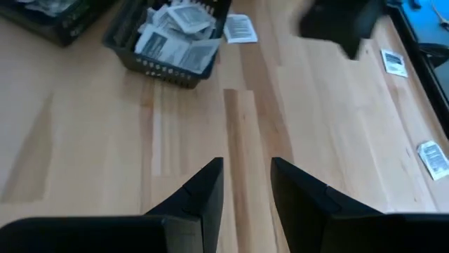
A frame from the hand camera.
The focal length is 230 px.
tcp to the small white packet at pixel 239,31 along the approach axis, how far Something like 0.286 m.
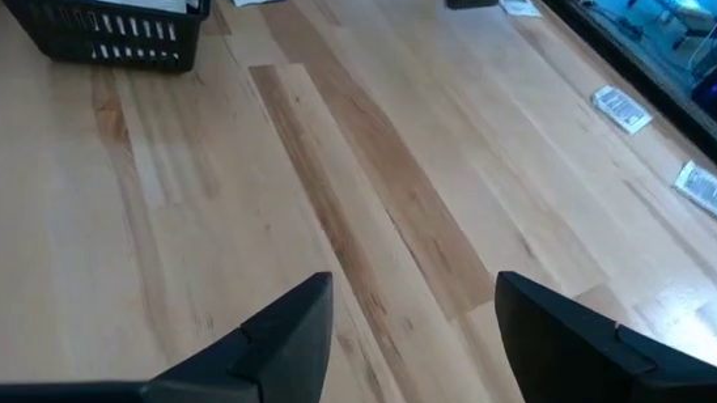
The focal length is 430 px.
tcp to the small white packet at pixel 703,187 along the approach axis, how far Something like 0.277 m.
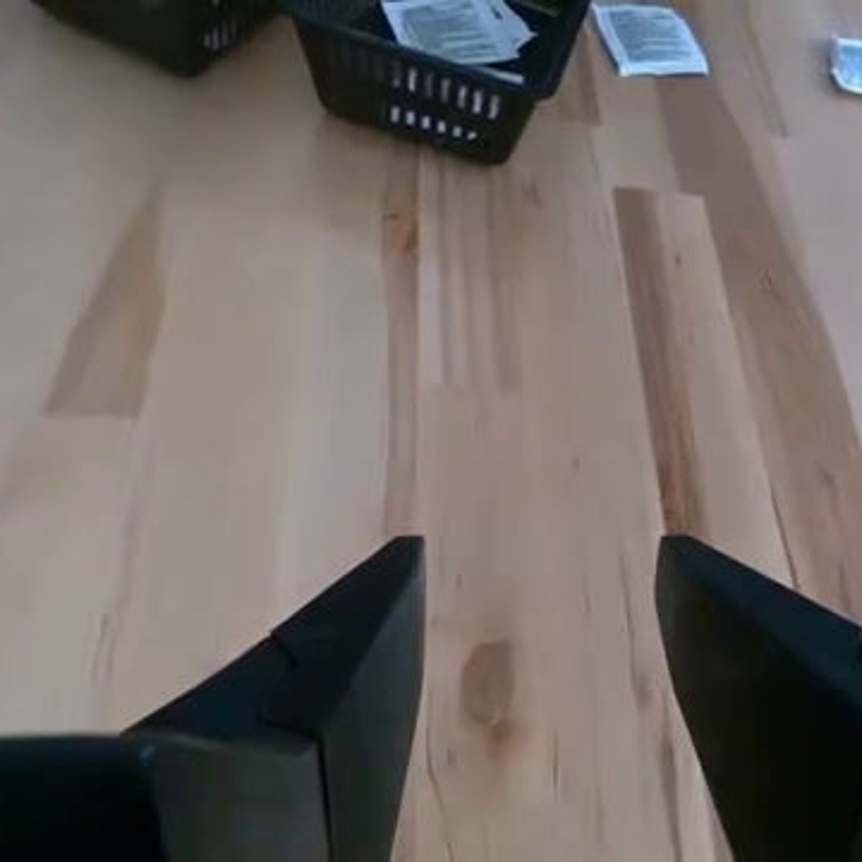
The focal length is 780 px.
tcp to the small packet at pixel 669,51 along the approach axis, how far Something like 0.357 m.
